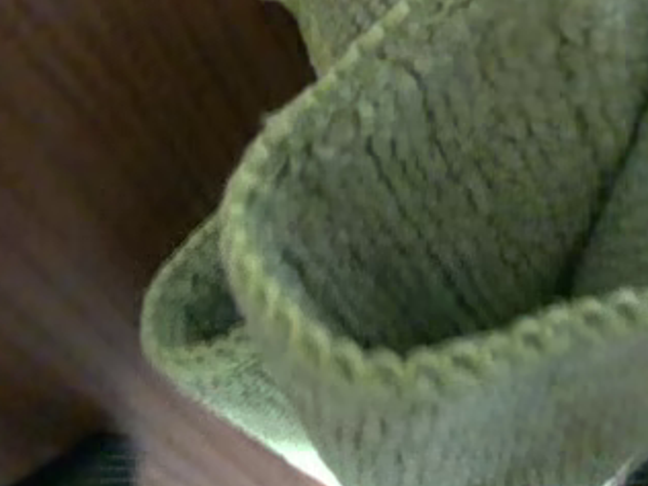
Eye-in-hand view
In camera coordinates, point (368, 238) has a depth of 0.070 m.
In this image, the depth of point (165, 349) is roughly 0.081 m.
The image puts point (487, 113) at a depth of 0.069 m.
